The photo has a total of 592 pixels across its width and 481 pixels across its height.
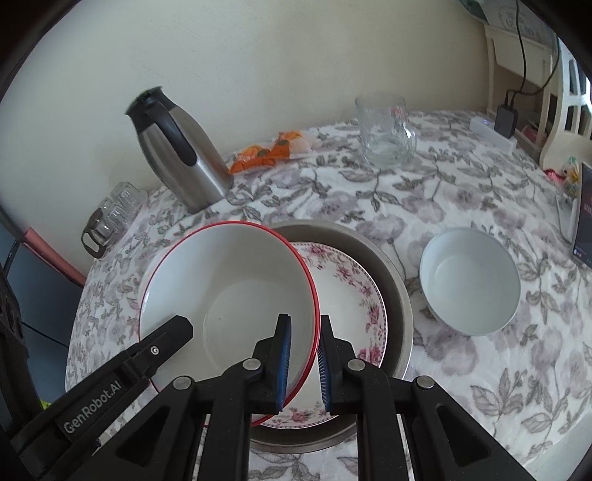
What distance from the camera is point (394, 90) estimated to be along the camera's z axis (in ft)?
1.335

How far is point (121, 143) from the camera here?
0.456m

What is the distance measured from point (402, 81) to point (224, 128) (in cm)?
46.9

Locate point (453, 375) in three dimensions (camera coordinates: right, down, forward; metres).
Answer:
(0.152, 0.114, 0.167)

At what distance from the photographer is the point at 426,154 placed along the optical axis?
1.059ft

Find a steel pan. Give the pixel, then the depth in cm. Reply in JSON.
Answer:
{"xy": [392, 273], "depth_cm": 18.8}

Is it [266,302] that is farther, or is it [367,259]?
[367,259]

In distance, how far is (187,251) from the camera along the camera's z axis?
0.464ft

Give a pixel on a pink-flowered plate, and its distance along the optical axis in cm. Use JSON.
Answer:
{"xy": [348, 292], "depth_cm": 21.7}

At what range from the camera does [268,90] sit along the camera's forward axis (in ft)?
1.382

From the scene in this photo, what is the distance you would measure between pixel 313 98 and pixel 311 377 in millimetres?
559

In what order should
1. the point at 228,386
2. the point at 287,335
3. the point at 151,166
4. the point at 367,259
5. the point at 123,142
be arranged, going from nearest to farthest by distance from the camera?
the point at 228,386 < the point at 287,335 < the point at 367,259 < the point at 151,166 < the point at 123,142

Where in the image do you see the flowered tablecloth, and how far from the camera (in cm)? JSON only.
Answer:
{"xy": [462, 192], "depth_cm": 26.5}

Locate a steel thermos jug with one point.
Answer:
(178, 155)

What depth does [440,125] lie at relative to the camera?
366mm

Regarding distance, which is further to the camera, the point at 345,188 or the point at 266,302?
the point at 345,188

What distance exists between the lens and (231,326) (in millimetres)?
163

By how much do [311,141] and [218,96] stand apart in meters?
0.273

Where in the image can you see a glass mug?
(384, 129)

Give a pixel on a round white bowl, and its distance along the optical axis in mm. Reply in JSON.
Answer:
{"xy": [470, 281], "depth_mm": 189}

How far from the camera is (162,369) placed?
4.39 inches

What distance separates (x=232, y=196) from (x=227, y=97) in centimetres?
27.8

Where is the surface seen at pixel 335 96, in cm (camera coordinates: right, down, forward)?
(8.5, -39.6, 43.8)
